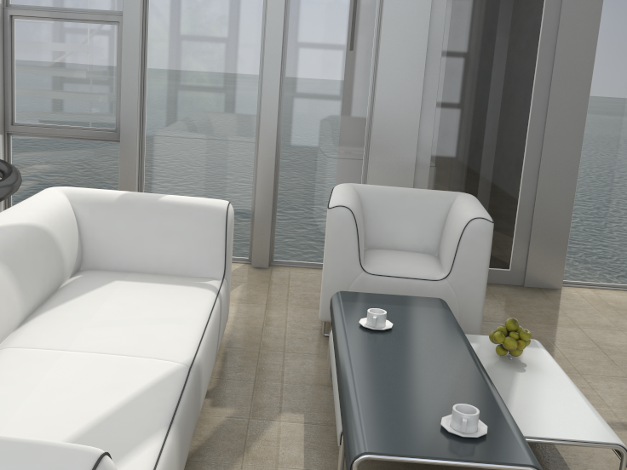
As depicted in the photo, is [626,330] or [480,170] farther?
[480,170]

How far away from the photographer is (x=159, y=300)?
3.11 meters

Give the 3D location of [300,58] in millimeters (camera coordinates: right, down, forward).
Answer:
(-86, -1153, 4892)

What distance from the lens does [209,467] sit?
8.65 feet

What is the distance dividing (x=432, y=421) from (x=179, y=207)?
69.2 inches

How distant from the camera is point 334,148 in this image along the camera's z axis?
5031 millimetres

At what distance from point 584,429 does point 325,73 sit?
3016mm

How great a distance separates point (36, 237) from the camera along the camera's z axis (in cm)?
297

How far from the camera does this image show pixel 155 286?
3291 millimetres

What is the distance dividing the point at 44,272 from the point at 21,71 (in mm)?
2416

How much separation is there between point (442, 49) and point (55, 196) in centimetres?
263

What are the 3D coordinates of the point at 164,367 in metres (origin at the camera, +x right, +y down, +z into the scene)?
(-0.49, 0.44, 2.50)

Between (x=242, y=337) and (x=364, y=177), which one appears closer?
(x=242, y=337)

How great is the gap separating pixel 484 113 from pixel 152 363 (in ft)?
10.3

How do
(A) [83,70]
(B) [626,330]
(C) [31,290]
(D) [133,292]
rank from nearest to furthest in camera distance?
(C) [31,290] → (D) [133,292] → (B) [626,330] → (A) [83,70]

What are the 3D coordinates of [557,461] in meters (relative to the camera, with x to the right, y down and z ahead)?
(0.90, 0.84, 2.89)

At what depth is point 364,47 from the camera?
4.88 m

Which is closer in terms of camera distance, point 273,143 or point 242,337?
point 242,337

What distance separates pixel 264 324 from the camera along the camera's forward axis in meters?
4.05

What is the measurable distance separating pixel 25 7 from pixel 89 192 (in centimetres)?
193

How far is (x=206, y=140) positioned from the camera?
5007 mm

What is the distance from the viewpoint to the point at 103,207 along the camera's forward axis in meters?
3.52

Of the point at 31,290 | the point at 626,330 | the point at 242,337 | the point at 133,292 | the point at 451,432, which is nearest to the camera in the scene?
the point at 451,432
